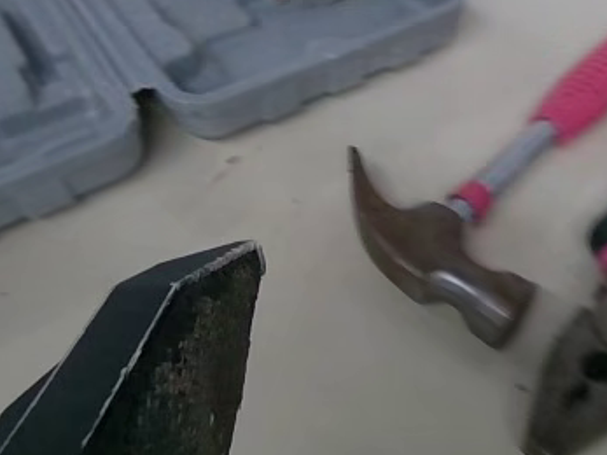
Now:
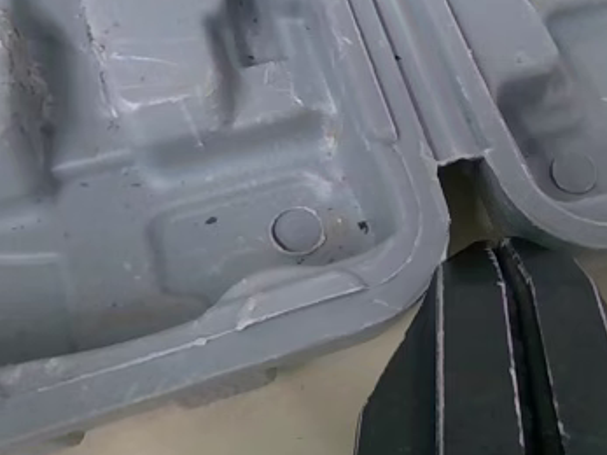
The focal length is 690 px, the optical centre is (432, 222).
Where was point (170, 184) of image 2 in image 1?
[18, 142]
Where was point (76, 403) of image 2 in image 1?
out of view
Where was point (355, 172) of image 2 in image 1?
[105, 105]
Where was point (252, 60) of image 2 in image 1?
[46, 83]
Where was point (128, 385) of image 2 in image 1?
[8, 182]
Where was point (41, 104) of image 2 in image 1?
out of view
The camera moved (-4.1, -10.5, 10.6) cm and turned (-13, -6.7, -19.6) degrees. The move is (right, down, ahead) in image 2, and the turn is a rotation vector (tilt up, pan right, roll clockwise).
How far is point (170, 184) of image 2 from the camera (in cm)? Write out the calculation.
In image 1: (18, 142)
Lens distortion: small
Without the rotation = (18, 142) rotated by (13, 6.7, 19.6) degrees = (171, -138)
Parallax in y = -138 - 184 = -322 px
Pixels from centre = -138 - 222 = -360 px
Depth = (focal length * move down - pixels from centre * move ahead) / parallax = (690 * (-10.5) - (-360) * 10.6) / (-322) = (-7245 - (-3816)) / (-322) = -3429 / (-322) = 10.6 cm
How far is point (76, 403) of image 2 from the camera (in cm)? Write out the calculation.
In image 1: out of view, so can't triangulate
Depth by eye ~ 7.8 cm
